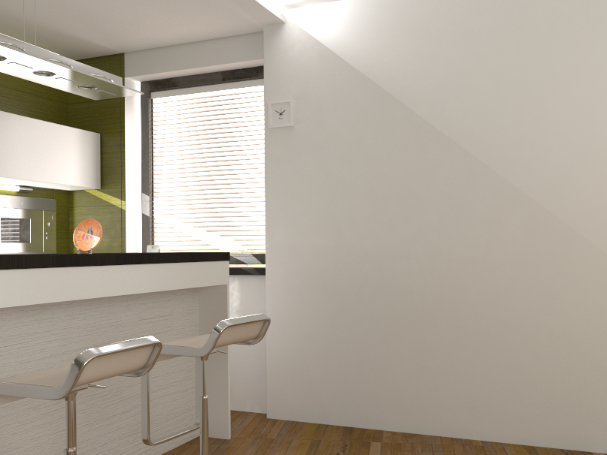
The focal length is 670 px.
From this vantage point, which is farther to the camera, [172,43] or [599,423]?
[172,43]

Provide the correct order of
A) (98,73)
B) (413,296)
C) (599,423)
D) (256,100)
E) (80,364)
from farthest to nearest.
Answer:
(256,100)
(413,296)
(599,423)
(98,73)
(80,364)

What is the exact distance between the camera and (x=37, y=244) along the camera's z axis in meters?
5.01

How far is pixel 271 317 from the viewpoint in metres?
4.49

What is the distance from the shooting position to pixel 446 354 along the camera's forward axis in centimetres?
403

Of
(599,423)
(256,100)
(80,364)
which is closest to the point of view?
(80,364)

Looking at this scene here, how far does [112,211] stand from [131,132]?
63 cm

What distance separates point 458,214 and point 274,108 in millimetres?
1423

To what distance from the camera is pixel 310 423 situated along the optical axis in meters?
4.35

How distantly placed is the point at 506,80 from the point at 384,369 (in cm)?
189

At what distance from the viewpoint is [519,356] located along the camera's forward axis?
12.7ft

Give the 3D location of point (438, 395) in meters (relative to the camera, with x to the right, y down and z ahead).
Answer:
(0.82, 1.02, 4.03)

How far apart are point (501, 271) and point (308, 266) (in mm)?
1221

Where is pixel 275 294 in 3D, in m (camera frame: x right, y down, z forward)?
(-0.19, 0.45, 4.48)

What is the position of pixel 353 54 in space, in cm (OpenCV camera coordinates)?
(32, -111, 431)

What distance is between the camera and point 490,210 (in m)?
3.95

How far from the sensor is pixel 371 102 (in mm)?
4253

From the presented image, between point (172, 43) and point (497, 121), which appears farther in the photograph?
point (172, 43)

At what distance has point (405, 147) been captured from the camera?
4158 mm

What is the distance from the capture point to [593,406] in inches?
146

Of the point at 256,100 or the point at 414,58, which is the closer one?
the point at 414,58

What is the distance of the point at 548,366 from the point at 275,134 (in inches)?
88.4

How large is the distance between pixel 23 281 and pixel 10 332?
328 mm
